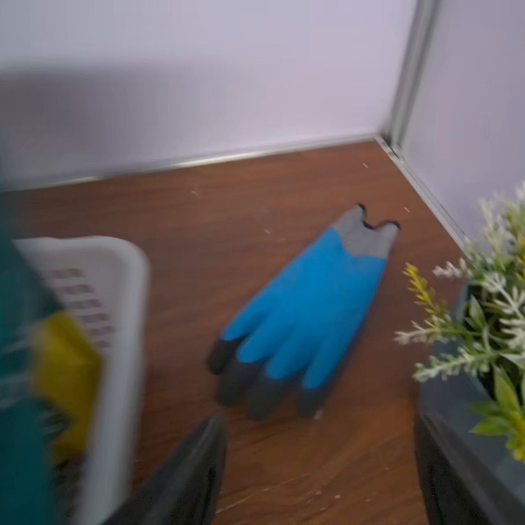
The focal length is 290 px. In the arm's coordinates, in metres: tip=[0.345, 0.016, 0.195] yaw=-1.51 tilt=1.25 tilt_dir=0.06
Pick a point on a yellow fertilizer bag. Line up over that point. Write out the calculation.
Yellow fertilizer bag: at (61, 345)
Going straight down, the gripper lands at: (297, 512)
Error right in the image ≈ -0.149 m
Error up in the image ≈ 0.061 m
Image right, in the arm's axes = (cos(yaw), sin(yaw)) = (cos(-1.51), sin(-1.51)) = (0.061, -0.998)
Image up, in the arm's axes = (-sin(yaw), cos(yaw)) = (0.998, 0.061)
Move = error right × image right + error up × image up = -0.149 × (0.061, -0.998) + 0.061 × (0.998, 0.061) = (0.052, 0.152) m
New position = tip + move = (0.345, 0.016) + (0.052, 0.152) = (0.397, 0.168) m
Length of the move = √(0.052² + 0.152²) = 0.161 m
Already lined up (within 0.02 m)? 0.161 ≥ 0.02, so no
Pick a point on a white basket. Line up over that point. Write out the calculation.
White basket: at (96, 270)
Going straight down, the gripper lands at: (297, 512)
Error right in the image ≈ -0.153 m
Error up in the image ≈ 0.117 m
Image right, in the arm's axes = (cos(yaw), sin(yaw)) = (cos(-1.51), sin(-1.51)) = (0.061, -0.998)
Image up, in the arm's axes = (-sin(yaw), cos(yaw)) = (0.998, 0.061)
Move = error right × image right + error up × image up = -0.153 × (0.061, -0.998) + 0.117 × (0.998, 0.061) = (0.107, 0.160) m
New position = tip + move = (0.345, 0.016) + (0.107, 0.160) = (0.452, 0.176) m
Length of the move = √(0.107² + 0.160²) = 0.192 m
Already lined up (within 0.02 m)? 0.192 ≥ 0.02, so no
